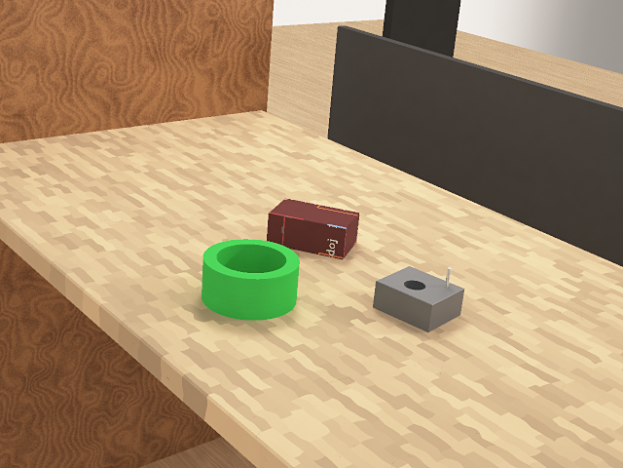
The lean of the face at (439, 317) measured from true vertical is 0°.
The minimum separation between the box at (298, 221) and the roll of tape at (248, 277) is 0.10m.
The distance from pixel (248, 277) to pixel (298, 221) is 0.20m.
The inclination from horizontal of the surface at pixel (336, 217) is 0°.
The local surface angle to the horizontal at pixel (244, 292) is 90°.
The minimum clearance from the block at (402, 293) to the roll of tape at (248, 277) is 0.08m.
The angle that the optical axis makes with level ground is 22°.
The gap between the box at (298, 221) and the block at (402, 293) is 0.10m.
